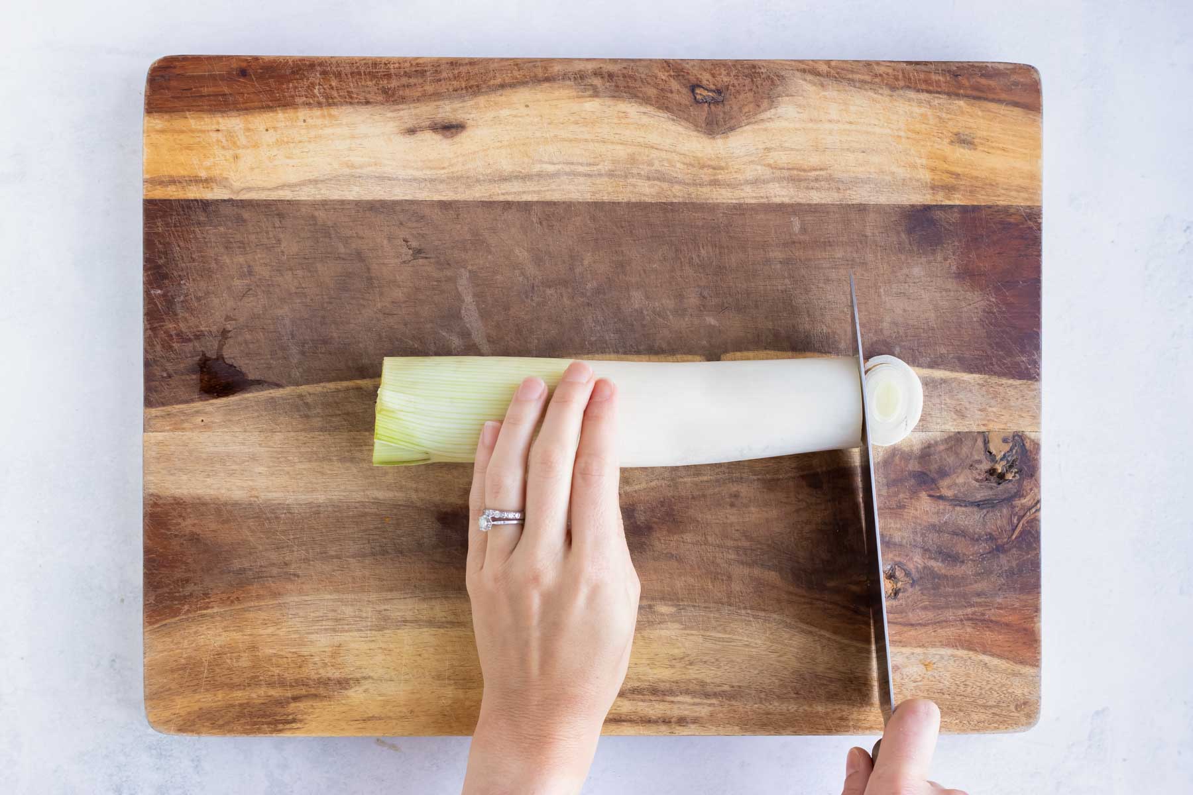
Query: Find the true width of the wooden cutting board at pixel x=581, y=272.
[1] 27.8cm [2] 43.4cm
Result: [2] 43.4cm
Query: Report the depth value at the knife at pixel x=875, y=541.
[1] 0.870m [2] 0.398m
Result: [2] 0.398m
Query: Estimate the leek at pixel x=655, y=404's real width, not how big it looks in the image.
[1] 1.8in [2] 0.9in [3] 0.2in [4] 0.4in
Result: [1] 1.8in
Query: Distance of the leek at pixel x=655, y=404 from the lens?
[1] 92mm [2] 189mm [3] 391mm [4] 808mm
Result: [3] 391mm
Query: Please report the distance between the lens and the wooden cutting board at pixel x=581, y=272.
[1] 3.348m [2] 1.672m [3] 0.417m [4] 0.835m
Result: [3] 0.417m
